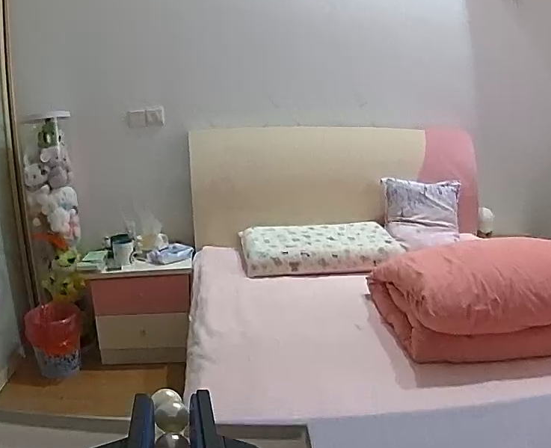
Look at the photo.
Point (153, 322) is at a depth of 6.4 feet.
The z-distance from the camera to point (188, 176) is 7.2 feet.
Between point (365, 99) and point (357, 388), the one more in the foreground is point (357, 388).
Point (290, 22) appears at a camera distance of 7.0 feet.
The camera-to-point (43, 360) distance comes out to 5.8 feet.
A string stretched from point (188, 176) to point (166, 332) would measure 2.5 feet.
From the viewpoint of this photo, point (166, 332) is 6.4 feet away.
